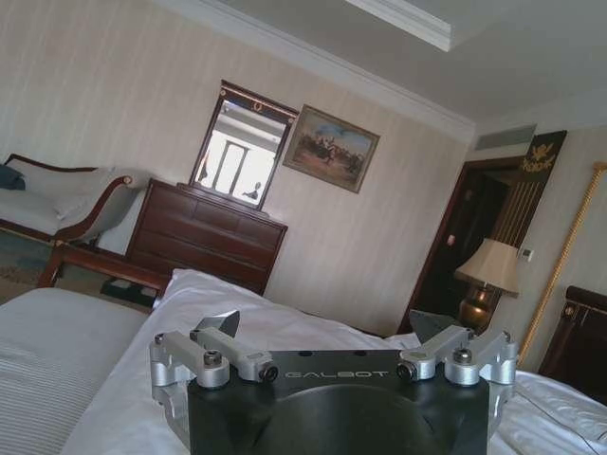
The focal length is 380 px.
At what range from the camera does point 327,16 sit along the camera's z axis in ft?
9.162

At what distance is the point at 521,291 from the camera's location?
2593 millimetres

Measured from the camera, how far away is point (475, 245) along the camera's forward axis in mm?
3630

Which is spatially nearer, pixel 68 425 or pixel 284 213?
pixel 68 425

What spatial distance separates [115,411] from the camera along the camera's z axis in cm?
68.1

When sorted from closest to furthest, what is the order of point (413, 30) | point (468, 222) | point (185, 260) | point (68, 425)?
1. point (68, 425)
2. point (413, 30)
3. point (185, 260)
4. point (468, 222)

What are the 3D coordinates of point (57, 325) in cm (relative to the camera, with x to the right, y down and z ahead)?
(-78.6, 28.8, 117.0)

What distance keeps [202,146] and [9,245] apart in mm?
1652

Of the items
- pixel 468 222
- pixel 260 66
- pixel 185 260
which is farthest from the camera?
pixel 468 222

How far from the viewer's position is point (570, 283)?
7.426 ft

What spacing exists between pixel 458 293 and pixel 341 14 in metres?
2.650

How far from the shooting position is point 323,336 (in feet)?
4.769

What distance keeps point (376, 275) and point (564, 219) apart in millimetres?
1765

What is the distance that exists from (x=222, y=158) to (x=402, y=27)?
1.799 m

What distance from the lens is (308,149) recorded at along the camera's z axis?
353.2cm

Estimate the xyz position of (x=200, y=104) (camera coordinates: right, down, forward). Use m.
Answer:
(-0.942, -1.151, 3.314)

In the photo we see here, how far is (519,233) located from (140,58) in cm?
338.7

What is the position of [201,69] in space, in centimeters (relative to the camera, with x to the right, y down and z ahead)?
(-92.6, -145.1, 327.8)

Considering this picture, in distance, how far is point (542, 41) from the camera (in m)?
2.243

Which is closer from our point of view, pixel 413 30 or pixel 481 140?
pixel 413 30

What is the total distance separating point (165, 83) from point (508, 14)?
263.3 centimetres

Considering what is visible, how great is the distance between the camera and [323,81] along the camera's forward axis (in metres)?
3.487
